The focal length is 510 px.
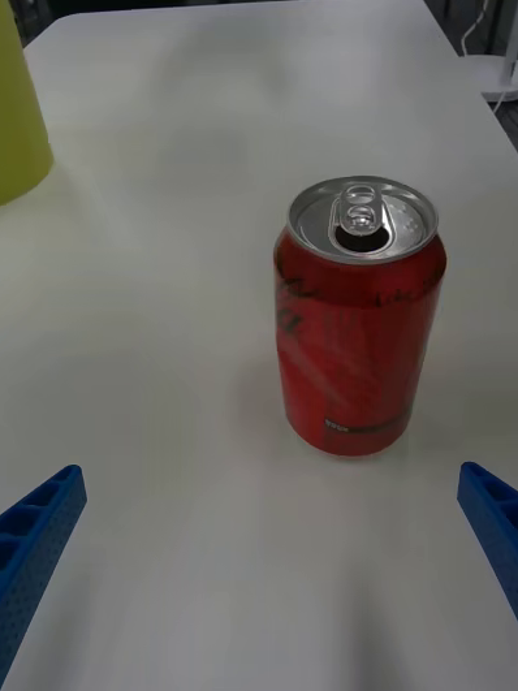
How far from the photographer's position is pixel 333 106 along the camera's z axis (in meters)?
0.54

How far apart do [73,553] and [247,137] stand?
16.31 inches

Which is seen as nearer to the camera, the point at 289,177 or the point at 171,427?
the point at 171,427

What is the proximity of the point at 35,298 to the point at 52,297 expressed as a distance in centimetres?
1.3

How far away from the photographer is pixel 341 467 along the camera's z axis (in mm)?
253

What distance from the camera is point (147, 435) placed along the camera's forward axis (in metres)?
0.28

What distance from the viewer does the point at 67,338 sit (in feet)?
1.09

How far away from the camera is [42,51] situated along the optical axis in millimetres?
747

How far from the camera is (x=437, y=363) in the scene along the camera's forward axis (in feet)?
0.96

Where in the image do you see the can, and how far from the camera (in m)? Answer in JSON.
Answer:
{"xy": [359, 324], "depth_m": 0.184}

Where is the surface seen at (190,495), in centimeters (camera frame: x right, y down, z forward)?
(-3.3, 7.2, 25.0)

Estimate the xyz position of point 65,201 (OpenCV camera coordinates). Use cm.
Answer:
(-17.0, -12.8, 45.2)

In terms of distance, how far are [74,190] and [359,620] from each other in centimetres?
41.5

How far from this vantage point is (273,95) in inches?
22.60

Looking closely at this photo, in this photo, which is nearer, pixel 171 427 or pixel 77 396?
pixel 171 427

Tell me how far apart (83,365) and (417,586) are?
21.9 centimetres

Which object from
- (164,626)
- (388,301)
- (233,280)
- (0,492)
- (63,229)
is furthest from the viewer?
(63,229)

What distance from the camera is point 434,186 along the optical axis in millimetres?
418
